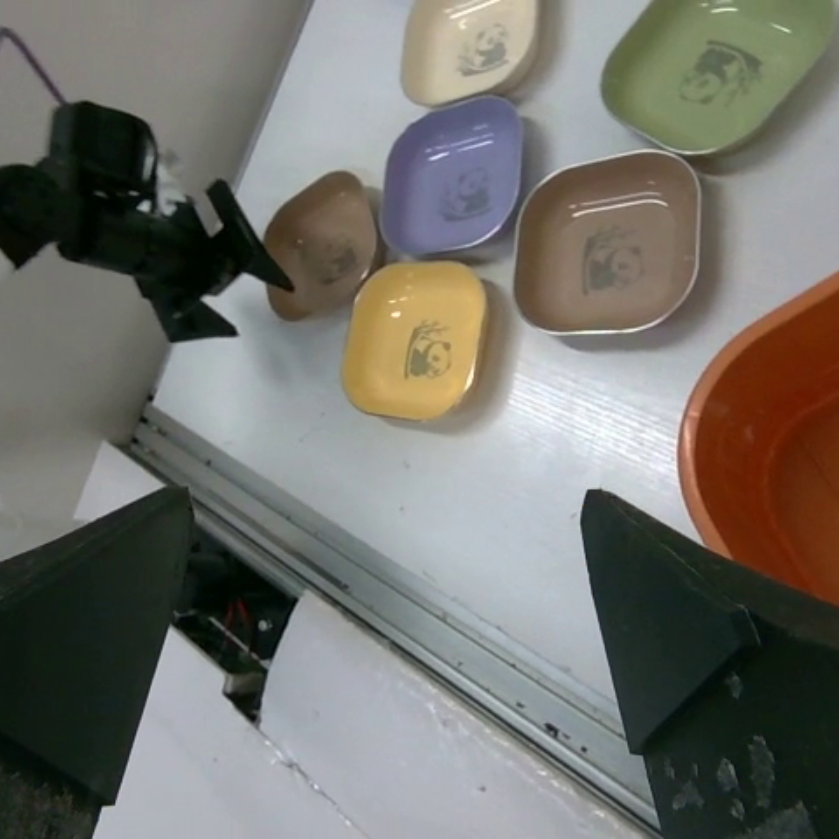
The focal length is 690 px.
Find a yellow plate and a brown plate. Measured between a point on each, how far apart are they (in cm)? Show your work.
Yellow plate: at (420, 313), depth ≈ 64.4 cm
Brown plate: at (322, 240), depth ≈ 73.7 cm
Difference across the image ≈ 13.9 cm
Depth difference = 73.7 − 64.4 = 9.3 cm
Straight-line distance = √(difference across the image² + depth difference²) = √(13.9² + 9.3²) = 16.7 cm
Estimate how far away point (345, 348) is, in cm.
64.6
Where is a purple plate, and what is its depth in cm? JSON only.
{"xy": [451, 182], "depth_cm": 65.3}
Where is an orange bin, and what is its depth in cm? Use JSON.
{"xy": [817, 450], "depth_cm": 42.9}
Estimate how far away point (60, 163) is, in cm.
51.1
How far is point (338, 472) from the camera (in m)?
0.668
